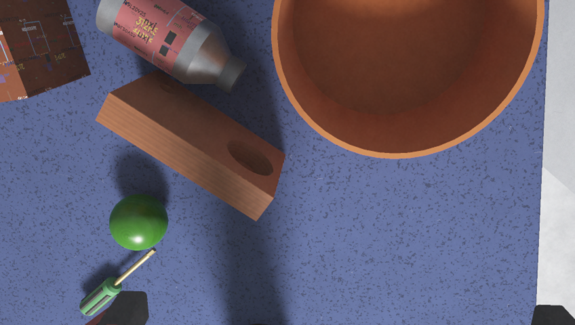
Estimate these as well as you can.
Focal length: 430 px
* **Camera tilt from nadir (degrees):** 23 deg
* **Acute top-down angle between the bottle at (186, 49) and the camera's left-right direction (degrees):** 33 deg
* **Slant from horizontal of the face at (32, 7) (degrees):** 90 deg
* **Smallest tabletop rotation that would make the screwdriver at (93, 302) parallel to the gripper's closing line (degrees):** 44 deg
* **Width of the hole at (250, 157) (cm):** 5cm
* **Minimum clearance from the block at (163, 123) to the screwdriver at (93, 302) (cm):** 15cm
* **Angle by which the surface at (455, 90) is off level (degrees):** 88 deg
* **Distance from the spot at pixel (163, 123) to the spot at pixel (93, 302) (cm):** 28cm
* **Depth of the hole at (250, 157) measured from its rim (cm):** 2cm
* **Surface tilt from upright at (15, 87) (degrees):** 90 deg
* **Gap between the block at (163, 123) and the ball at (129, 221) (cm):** 8cm
